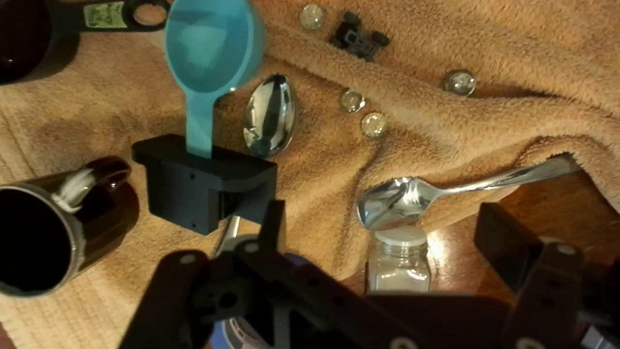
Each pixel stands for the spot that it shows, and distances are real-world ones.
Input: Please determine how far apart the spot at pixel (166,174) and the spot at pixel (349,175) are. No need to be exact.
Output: 13cm
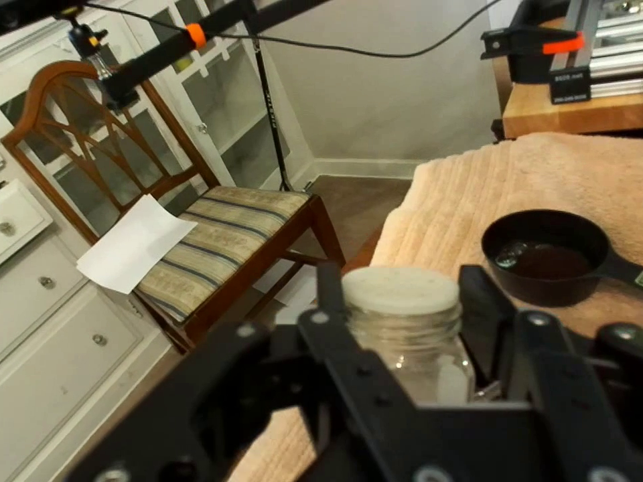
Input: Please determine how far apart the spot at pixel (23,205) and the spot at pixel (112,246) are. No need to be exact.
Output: 24cm
